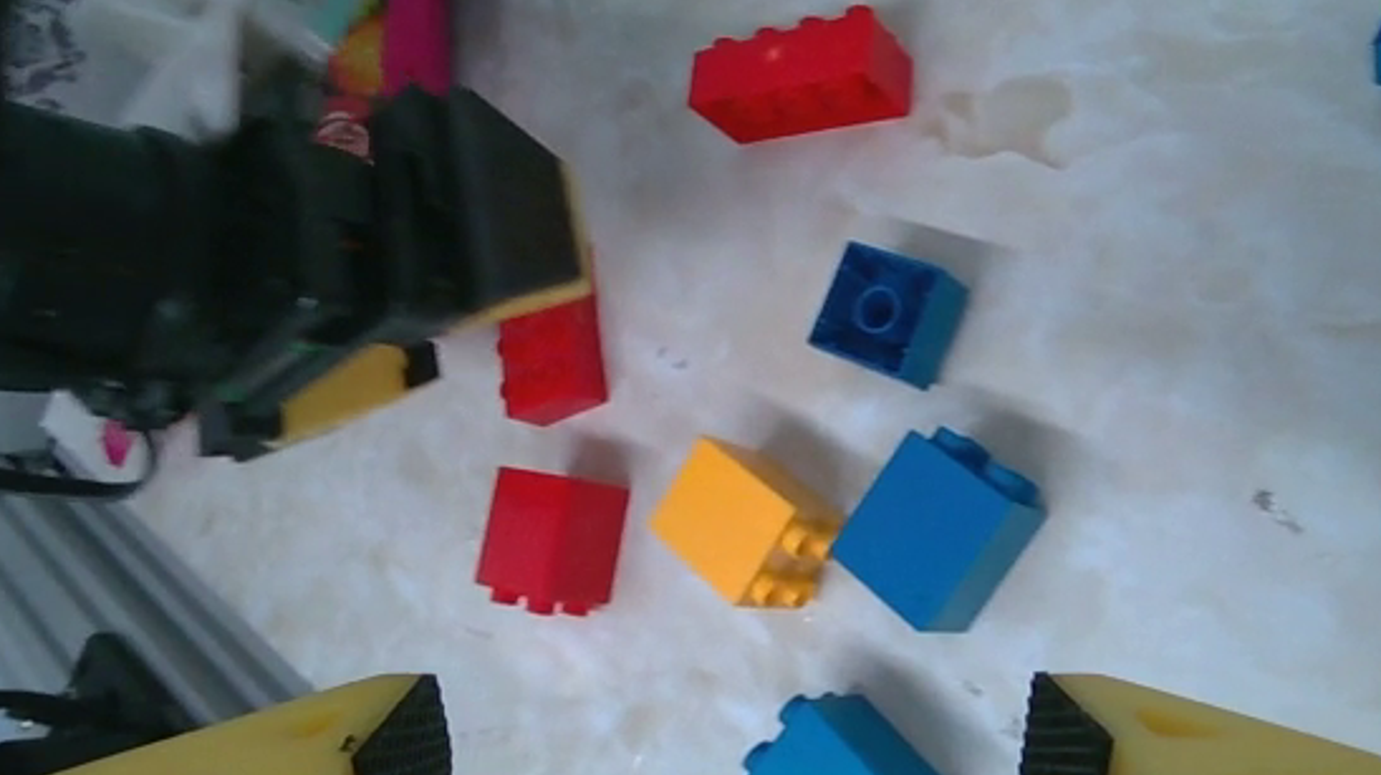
Compared with the small red brick @ x=549, y=357, is the larger blue brick @ x=940, y=526 on the right or the left in the picture? Answer: right
Is the 2.6 cm finger gap too small to fit the larger blue brick @ x=940, y=526? (yes/no) Answer: yes
On screen, must the larger blue brick @ x=940, y=526 move down or up to reach the small red brick @ x=549, y=357? Answer: up
